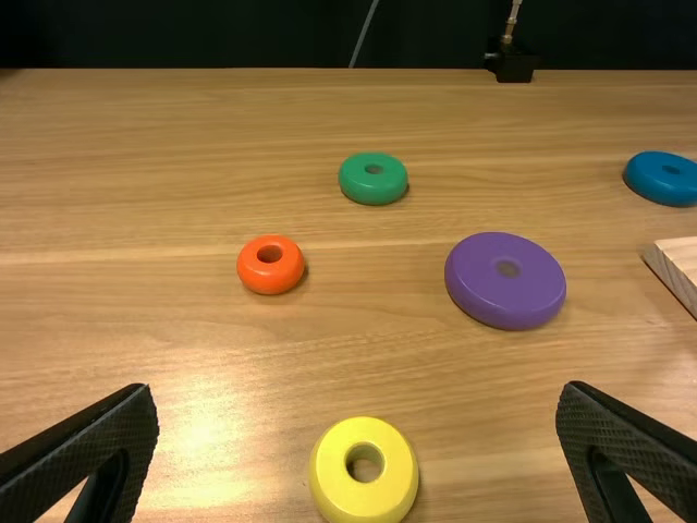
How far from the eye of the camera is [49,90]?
0.483 meters

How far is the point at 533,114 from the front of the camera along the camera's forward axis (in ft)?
1.597

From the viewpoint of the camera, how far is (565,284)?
26.7 cm

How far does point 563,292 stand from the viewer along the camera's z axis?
26.1 cm

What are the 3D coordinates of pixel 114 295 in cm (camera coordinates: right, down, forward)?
(-15.1, 2.3, 26.9)

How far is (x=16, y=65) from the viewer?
1.770 feet

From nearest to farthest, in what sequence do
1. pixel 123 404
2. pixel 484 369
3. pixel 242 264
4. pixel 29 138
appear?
pixel 123 404 < pixel 484 369 < pixel 242 264 < pixel 29 138

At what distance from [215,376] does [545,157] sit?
36.2 centimetres

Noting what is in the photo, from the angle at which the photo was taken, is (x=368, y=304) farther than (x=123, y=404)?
Yes

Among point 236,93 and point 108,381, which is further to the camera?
point 236,93

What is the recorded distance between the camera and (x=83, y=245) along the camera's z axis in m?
0.300

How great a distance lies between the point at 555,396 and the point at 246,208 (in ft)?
0.821

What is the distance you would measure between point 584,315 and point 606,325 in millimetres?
13

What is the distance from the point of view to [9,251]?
294 millimetres

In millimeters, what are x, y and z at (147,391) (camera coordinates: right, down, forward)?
(-38, 25, 79)

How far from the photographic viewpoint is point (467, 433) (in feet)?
0.698

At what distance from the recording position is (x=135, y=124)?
432 millimetres

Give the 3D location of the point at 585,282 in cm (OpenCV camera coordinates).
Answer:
(16.2, 1.6, 29.4)

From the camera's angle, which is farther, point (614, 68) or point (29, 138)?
point (614, 68)

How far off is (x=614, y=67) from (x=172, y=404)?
76.3 cm

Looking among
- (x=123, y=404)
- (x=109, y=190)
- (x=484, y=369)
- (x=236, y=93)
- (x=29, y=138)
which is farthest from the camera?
(x=236, y=93)

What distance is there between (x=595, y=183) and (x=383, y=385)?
29.3 cm

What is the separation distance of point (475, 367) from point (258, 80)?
17.44 inches
